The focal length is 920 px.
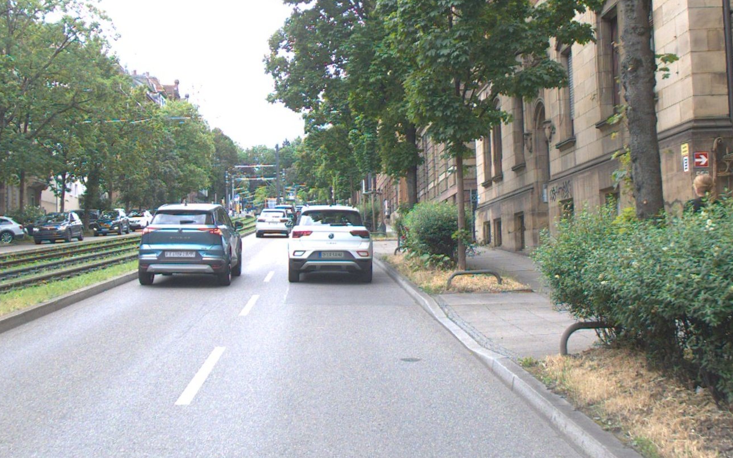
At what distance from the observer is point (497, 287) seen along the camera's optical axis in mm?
14948

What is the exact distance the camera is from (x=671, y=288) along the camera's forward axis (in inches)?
210

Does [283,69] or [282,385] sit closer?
[282,385]

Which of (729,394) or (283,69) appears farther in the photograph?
(283,69)

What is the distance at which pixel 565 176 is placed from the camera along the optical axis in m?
19.9

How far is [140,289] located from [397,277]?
5514 millimetres

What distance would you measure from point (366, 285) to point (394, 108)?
4858mm

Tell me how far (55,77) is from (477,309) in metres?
39.0

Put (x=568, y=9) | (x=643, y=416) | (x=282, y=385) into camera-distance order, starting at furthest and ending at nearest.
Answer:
(x=568, y=9)
(x=282, y=385)
(x=643, y=416)

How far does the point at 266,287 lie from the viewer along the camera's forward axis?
708 inches

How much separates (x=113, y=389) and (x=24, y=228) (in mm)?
48997

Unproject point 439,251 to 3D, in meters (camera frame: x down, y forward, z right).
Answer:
(0.41, 17.39, 1.38)

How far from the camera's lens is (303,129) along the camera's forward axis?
4807 cm

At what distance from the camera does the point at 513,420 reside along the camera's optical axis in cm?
680

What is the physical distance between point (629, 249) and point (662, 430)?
1.15m

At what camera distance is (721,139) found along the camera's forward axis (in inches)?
514

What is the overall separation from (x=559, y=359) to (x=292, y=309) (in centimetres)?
661

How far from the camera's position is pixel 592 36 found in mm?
16431

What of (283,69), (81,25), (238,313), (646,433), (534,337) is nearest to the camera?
(646,433)

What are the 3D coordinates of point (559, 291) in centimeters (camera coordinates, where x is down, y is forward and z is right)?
(52, 811, 169)

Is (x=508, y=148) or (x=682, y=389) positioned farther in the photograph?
(x=508, y=148)

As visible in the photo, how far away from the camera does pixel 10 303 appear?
1435 centimetres

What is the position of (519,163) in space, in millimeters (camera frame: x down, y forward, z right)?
(-1717, 25142, 4191)
